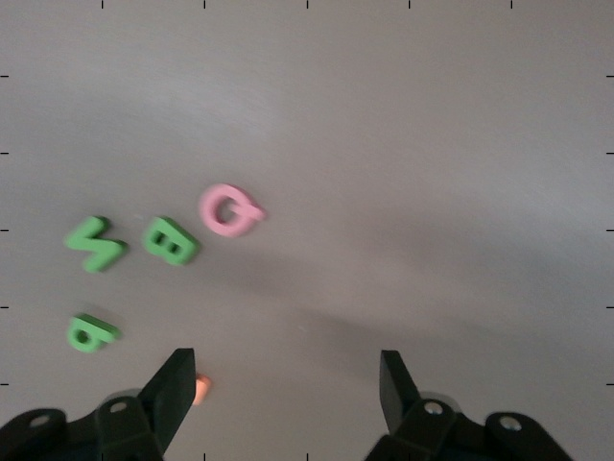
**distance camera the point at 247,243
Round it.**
About 25 centimeters

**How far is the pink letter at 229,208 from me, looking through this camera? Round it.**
About 25 centimeters

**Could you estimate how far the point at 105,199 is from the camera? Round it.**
About 26 centimeters

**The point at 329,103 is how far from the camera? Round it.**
About 23 centimeters

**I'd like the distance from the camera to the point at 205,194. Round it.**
About 25 centimeters

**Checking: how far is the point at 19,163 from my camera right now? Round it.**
About 26 centimeters

